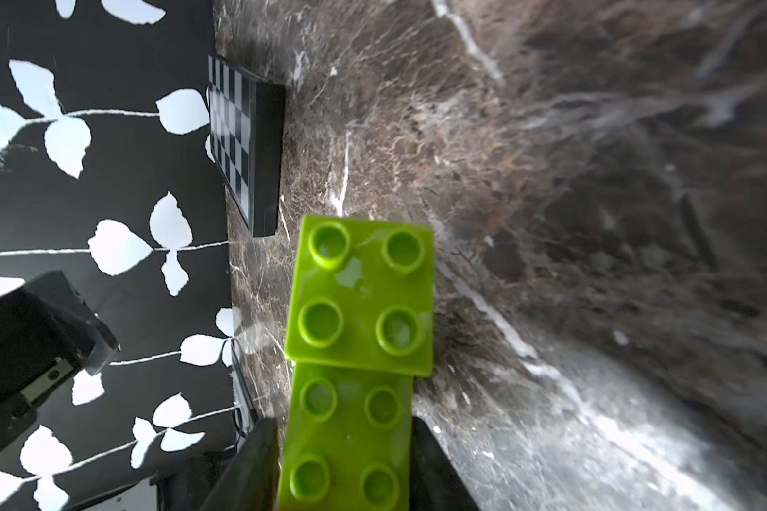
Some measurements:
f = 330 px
1. Please report the distance between the fingertips and the checkered board located at (x=247, y=102).
283 mm
